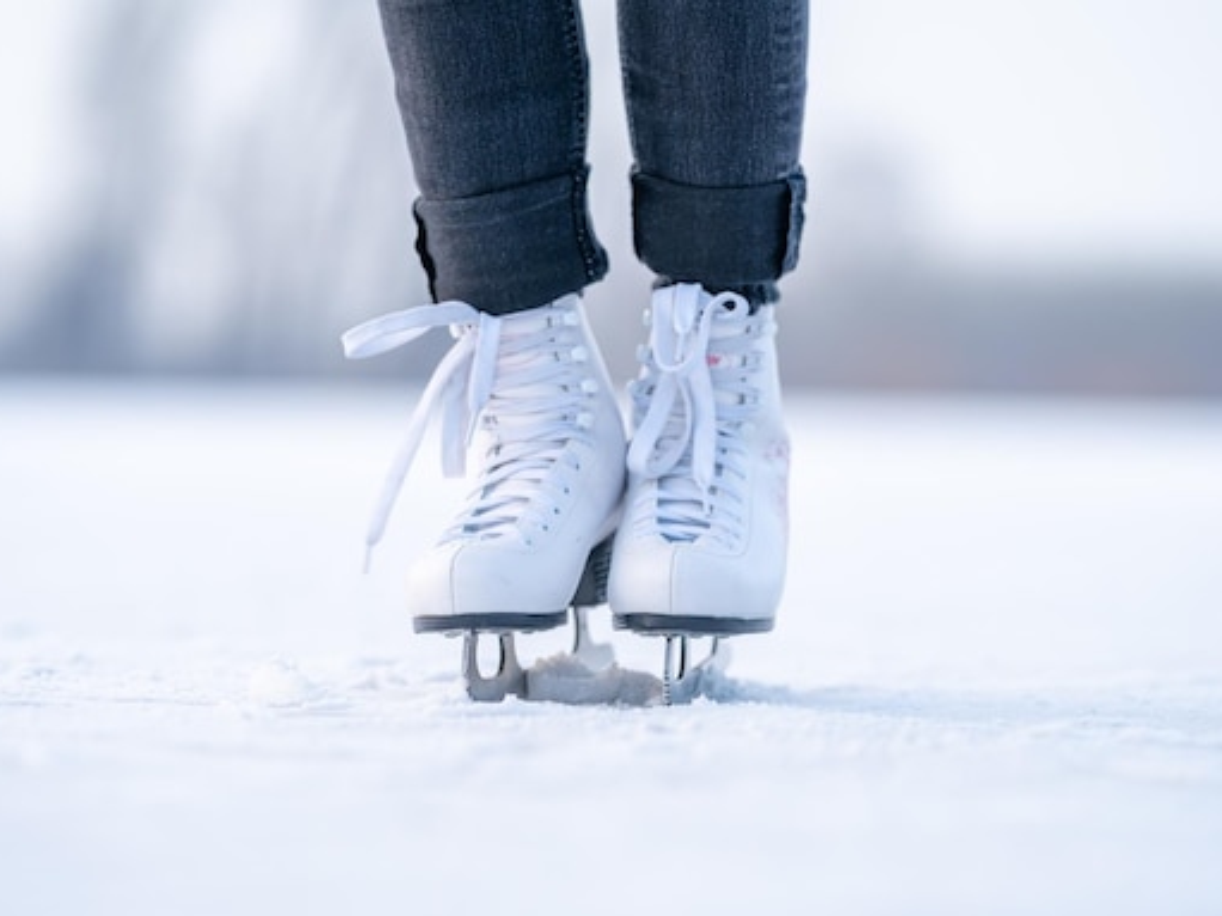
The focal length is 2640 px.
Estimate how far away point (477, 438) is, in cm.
158.7
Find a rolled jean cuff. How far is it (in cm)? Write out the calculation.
Location: (510, 245)
Endpoints: (419, 257), (594, 235)
Size in pixels = √((594 - 419)² + (257 - 235)²) = 176 px
True size ≈ 10.3 cm
Depth = focal length × true size / size in pixels = 2640 × 10.3 / 176 = 154.5 cm
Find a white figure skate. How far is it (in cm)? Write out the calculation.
Location: (701, 481)
Endpoints: (687, 697), (716, 295)
Size in pixels = √((716 - 687)² + (697 - 295)²) = 403 px
True size ≈ 23.5 cm
Depth = focal length × true size / size in pixels = 2640 × 23.5 / 403 = 153.9 cm
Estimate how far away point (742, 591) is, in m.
1.50
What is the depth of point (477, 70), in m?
1.51
